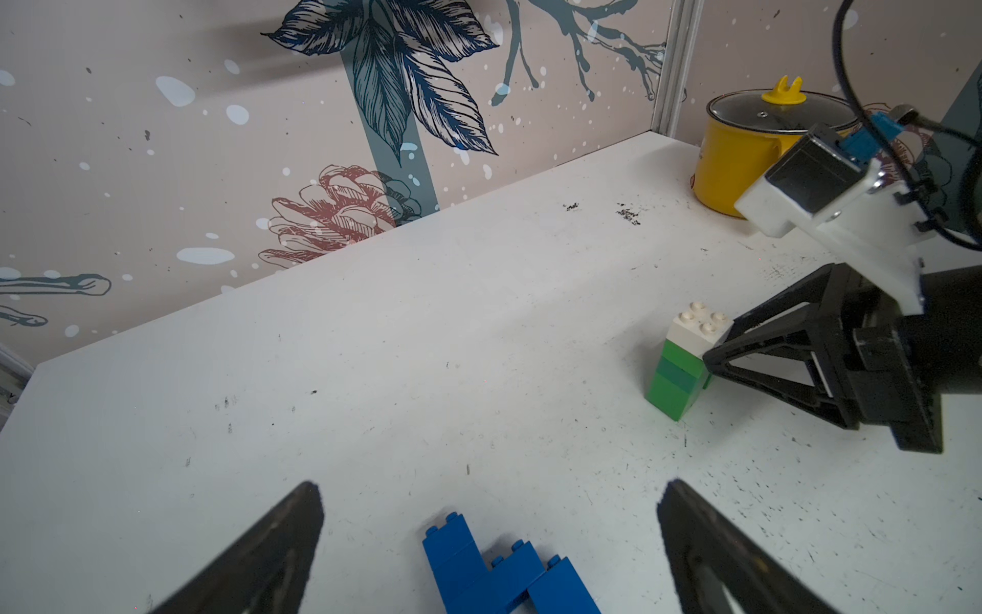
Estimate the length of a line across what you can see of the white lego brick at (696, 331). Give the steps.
Physical size: about 3.5 cm
Edges: (686, 350), (710, 310)
Apparent size = sqrt((710 - 686)^2 + (350 - 310)^2) = 47 px
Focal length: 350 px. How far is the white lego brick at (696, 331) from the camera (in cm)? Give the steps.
Distance = focal length * physical size / apparent size = 350 * 3.5 / 47 = 26.1 cm
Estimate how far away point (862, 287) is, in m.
0.19
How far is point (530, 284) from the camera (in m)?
0.46
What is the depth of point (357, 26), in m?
0.47
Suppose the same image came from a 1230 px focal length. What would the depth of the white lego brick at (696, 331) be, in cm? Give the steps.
Distance = focal length * physical size / apparent size = 1230 * 3.5 / 47 = 91.6 cm
